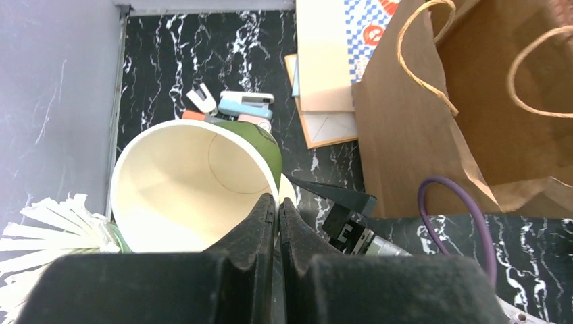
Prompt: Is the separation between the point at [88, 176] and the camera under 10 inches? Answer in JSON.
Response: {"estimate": false}

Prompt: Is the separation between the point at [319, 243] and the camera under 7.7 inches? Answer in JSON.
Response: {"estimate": true}

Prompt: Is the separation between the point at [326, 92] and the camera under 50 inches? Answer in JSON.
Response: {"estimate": true}

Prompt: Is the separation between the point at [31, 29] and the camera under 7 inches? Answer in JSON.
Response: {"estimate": false}

